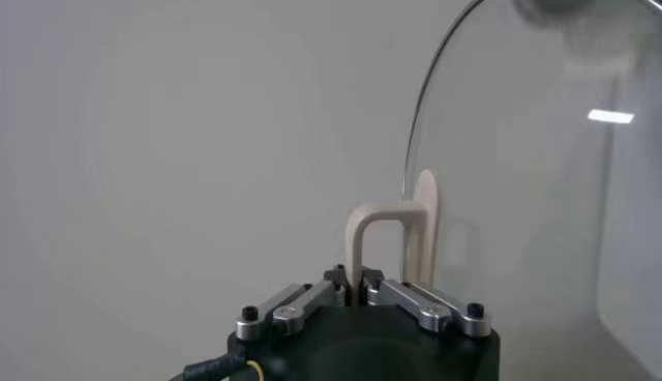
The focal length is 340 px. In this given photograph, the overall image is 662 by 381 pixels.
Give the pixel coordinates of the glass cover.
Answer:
(538, 185)

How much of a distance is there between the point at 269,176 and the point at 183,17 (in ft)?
0.986

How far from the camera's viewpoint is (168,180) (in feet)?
2.146

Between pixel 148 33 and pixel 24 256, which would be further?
pixel 24 256

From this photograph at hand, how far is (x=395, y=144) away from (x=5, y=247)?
88.9cm

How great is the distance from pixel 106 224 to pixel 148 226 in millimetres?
99

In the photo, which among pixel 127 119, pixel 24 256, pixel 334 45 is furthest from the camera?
pixel 24 256

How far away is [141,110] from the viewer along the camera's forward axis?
0.627m

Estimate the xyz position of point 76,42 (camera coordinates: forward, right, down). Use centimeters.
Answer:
(60.8, -45.9, -27.5)

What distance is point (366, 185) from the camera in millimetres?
594

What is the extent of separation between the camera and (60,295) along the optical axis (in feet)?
2.572

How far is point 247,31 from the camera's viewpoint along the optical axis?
55.4 centimetres

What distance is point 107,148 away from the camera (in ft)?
2.145

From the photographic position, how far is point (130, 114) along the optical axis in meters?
0.632

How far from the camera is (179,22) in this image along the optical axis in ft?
1.871

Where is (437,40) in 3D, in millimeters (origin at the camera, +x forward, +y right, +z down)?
(512, 159, -233)

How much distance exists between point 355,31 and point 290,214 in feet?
1.074

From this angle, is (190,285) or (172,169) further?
(190,285)
